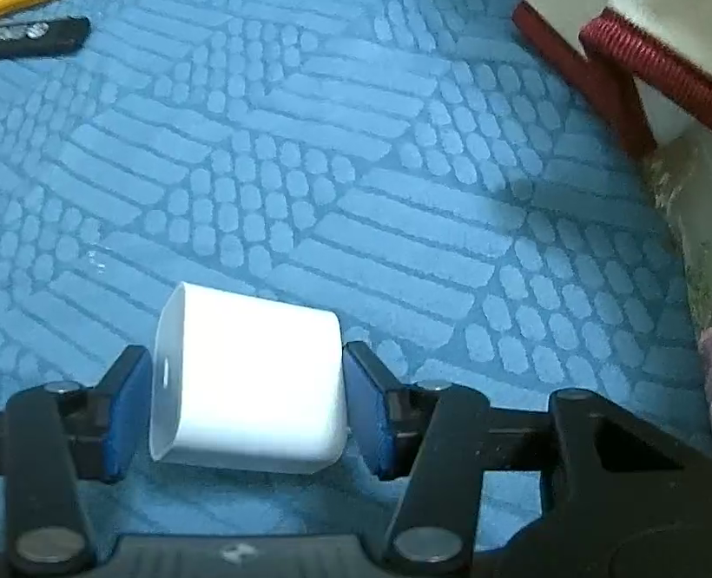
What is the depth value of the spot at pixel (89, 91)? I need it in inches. 10.6 inches.
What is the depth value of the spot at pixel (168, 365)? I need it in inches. 5.5 inches.
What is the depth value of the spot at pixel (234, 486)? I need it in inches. 7.0 inches.
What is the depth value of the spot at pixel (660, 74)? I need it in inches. 6.0 inches.
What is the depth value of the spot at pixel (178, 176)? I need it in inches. 9.5 inches.
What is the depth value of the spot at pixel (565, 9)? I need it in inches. 9.0 inches.
